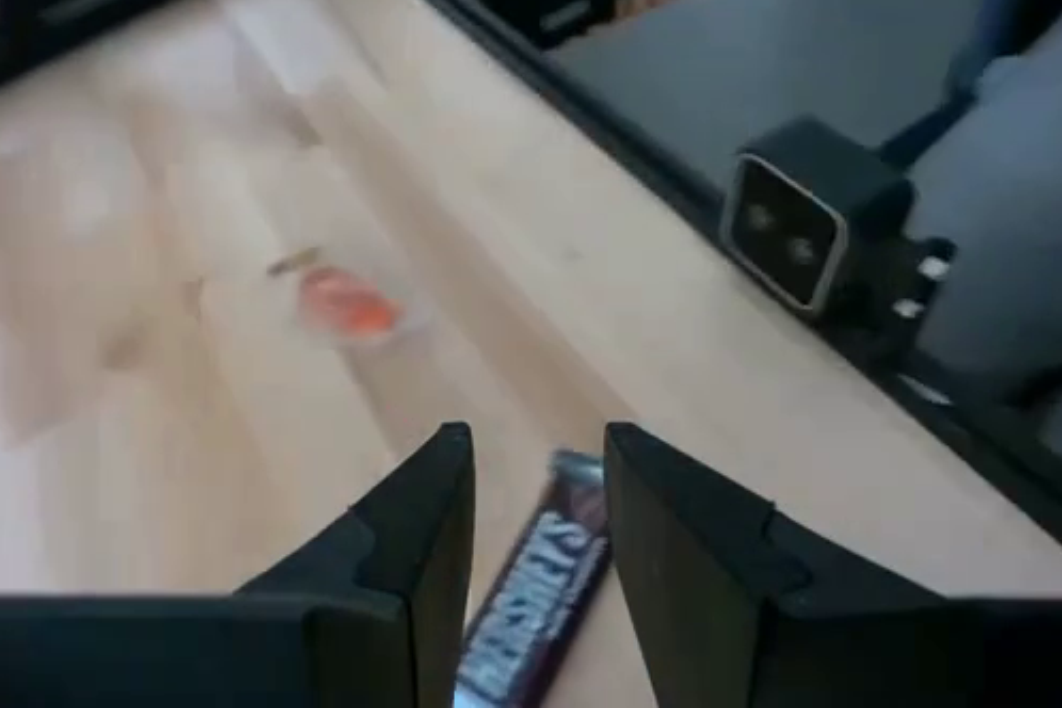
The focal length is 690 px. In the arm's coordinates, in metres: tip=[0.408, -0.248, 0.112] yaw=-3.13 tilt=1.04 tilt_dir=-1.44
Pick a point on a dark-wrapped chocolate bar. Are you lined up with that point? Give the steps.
Dark-wrapped chocolate bar: pixel (521, 632)
Going straight down, the gripper lands at: (591, 635)
Offset right in the image: about -0.018 m
Offset up in the image: about 0.000 m
Image right, in the arm's axes = (cos(yaw), sin(yaw)) = (cos(-3.13), sin(-3.13)) = (-1.000, -0.012)
Image up, in the arm's axes = (-sin(yaw), cos(yaw)) = (0.012, -1.000)
Move = offset right * image right + offset up * image up = -0.018 * (-1.000, -0.012) + 0.000 * (0.012, -1.000) = (0.018, 0.000) m
New position = tip + move = (0.408, -0.248) + (0.018, 0.000) = (0.426, -0.248) m
Length of the move = sqrt(0.018^2 + 0.000^2) = 0.018 m
Lined up (within 0.02 m)? 0.018 < 0.02, so yes
